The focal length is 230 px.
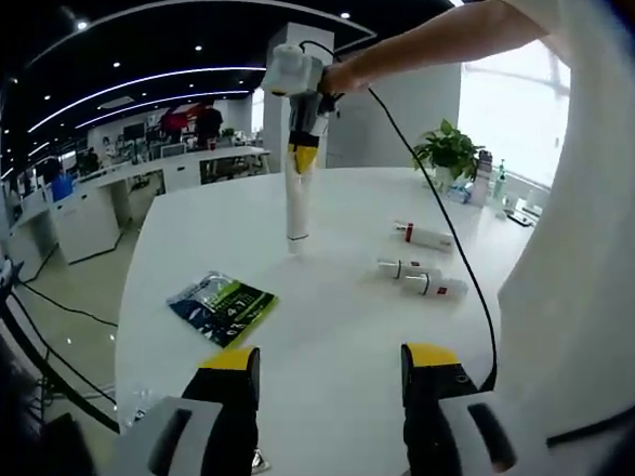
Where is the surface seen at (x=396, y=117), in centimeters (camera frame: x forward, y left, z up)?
(262.6, -103.7, 162.6)

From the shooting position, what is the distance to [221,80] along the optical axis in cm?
475.5

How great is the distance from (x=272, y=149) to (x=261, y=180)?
204.4cm

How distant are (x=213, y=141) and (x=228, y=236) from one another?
3.008m

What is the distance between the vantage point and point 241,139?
4.749 m

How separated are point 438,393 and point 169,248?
1.861ft

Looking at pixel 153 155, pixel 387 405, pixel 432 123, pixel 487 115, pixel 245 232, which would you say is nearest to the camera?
pixel 387 405

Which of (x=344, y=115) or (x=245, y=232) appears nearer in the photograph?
(x=245, y=232)

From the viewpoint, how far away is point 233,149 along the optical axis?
2.731 m

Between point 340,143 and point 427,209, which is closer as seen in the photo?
point 427,209

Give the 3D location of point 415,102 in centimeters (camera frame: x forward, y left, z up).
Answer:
(232.6, -122.0, 173.2)

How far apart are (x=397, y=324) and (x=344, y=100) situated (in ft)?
12.507

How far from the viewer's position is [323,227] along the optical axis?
571 mm

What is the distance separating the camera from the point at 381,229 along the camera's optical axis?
0.577 m

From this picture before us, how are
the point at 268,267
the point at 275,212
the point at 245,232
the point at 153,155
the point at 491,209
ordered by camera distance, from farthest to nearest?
1. the point at 153,155
2. the point at 491,209
3. the point at 275,212
4. the point at 245,232
5. the point at 268,267

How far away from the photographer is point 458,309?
1.019 ft

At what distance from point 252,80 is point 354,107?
3.622m

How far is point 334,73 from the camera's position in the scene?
265 millimetres

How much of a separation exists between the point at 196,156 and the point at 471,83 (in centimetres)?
333.8

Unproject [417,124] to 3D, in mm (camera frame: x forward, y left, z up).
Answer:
(2422, -1230, 1432)

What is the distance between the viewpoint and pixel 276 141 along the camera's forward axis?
2685 mm

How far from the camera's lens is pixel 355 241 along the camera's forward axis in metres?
0.511

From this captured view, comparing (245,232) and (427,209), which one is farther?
(427,209)
